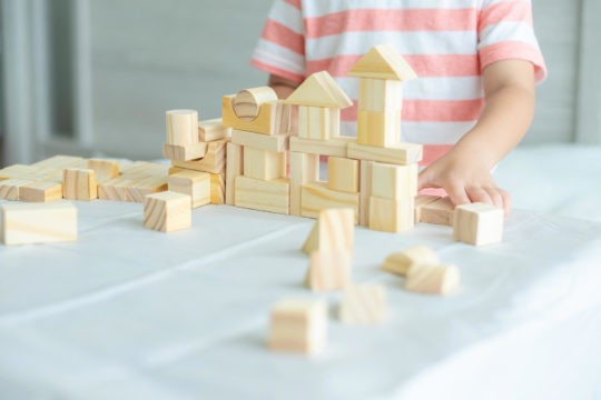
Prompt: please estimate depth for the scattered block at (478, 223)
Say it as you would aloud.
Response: one hundred nine centimetres

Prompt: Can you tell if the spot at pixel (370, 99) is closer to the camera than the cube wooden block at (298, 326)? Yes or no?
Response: no

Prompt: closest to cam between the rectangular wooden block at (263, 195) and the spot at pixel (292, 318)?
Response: the spot at pixel (292, 318)

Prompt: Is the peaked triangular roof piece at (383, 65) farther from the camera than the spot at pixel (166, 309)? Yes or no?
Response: yes

